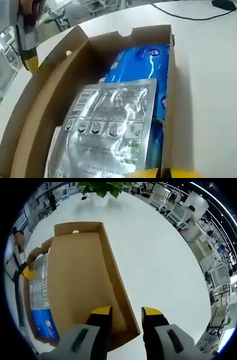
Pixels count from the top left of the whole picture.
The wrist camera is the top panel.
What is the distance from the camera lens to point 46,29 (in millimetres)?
3017

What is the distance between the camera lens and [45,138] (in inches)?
6.58

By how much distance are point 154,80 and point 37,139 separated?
6.53 inches

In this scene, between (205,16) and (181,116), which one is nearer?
(181,116)

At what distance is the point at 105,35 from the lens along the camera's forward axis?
0.244 meters

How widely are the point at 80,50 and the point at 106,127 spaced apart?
15.4 cm

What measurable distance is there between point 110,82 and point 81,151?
3.92 inches

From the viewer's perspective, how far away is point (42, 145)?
16.1 cm

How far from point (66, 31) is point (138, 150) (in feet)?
2.699

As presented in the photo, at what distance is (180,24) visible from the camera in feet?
1.236

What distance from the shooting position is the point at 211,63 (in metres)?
0.241

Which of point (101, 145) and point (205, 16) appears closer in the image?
point (101, 145)

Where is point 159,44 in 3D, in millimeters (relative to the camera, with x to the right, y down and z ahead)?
(61, -72, 218)

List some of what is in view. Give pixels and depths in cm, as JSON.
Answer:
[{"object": "blue pack", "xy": [142, 63], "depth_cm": 20.0}, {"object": "silver foil pouch", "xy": [105, 138], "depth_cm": 14.2}, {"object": "white table", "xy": [234, 117], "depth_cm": 15.8}]

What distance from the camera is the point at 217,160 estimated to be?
136 mm

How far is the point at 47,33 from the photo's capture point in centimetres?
309.0

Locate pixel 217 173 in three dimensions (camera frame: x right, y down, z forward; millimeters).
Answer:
(118, 105, 125)

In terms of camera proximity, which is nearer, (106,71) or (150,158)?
(150,158)
